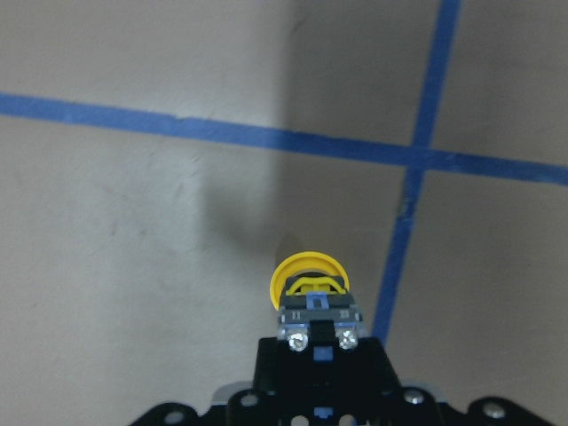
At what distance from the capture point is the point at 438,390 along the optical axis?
0.770ft

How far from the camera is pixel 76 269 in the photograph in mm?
211

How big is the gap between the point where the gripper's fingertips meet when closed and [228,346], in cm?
8.2

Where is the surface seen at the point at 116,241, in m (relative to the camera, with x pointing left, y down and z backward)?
(0.086, 0.014, -0.209)

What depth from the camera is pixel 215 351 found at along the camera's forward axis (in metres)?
0.228

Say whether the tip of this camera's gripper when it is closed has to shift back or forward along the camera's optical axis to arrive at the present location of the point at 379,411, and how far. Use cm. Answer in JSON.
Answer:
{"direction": "back", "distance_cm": 4.0}

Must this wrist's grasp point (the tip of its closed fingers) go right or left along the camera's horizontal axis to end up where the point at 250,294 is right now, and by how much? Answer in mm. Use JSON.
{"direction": "left", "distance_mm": 32}

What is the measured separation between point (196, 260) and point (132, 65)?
99 millimetres

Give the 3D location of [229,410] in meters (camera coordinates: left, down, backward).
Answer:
(0.015, 0.052, -0.109)

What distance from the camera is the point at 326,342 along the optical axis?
0.453 ft

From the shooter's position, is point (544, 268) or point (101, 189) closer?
point (101, 189)

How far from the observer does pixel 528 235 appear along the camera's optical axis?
22.2 centimetres

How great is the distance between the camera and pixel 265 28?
189 mm

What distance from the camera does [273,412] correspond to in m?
0.109

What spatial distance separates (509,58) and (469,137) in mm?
41

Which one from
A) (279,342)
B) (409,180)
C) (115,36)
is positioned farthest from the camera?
(409,180)

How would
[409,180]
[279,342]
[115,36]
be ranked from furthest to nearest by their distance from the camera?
[409,180] → [115,36] → [279,342]

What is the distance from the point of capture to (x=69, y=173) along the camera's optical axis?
19.9 cm

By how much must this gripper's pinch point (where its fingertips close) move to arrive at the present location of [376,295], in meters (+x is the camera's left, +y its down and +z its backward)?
(-0.037, -0.013, -0.065)

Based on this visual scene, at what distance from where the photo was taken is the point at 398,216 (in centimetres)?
21.5

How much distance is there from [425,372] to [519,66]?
17.2cm

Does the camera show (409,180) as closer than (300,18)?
No

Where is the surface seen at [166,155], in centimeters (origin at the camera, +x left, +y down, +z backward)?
(5.8, -2.9, -20.0)

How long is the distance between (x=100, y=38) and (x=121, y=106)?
0.099 ft

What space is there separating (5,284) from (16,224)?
1.30 inches

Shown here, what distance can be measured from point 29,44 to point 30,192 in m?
0.068

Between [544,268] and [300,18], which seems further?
[544,268]
